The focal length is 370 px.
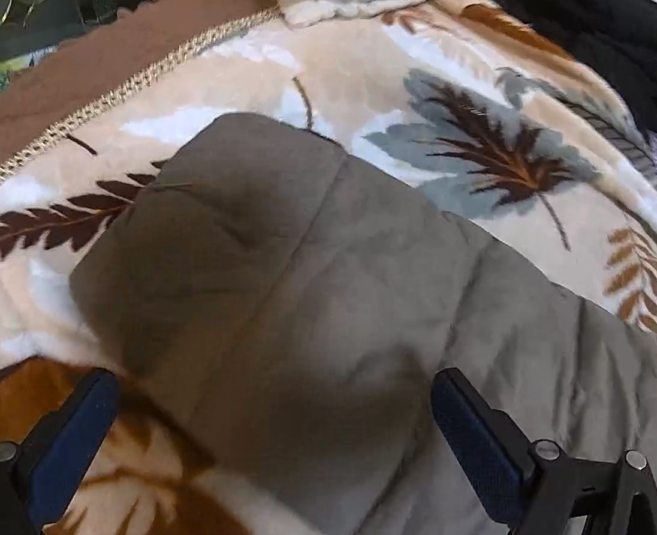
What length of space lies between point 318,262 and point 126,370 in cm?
8.5

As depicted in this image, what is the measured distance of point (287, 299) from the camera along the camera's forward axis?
13.4cm

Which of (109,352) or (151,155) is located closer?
(109,352)

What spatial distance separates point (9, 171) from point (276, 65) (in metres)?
0.18

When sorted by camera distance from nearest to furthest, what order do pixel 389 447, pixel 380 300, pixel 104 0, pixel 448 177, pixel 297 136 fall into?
pixel 389 447
pixel 380 300
pixel 297 136
pixel 448 177
pixel 104 0

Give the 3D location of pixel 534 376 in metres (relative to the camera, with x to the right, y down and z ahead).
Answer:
(0.089, 0.045, 0.135)

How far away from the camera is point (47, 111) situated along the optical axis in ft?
0.57

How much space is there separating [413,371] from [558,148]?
19.2 centimetres

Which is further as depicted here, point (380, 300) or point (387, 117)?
point (387, 117)

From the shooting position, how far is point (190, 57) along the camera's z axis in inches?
8.31

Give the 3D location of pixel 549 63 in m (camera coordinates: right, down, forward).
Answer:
(0.206, -0.178, 0.251)

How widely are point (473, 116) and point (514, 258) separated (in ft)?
0.33

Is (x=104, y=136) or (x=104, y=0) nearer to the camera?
(x=104, y=136)

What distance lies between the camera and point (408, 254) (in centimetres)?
15.4

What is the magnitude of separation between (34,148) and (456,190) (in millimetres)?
255

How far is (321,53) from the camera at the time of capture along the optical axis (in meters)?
0.23

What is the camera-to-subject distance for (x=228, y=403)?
0.12 meters

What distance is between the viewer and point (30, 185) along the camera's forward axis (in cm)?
15.0

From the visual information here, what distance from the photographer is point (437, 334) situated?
140 mm

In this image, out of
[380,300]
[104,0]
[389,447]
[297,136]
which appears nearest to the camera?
[389,447]

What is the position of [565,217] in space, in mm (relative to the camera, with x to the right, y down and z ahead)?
(161, -32, 211)

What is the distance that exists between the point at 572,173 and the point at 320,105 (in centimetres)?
18.5

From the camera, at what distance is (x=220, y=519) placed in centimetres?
10.5
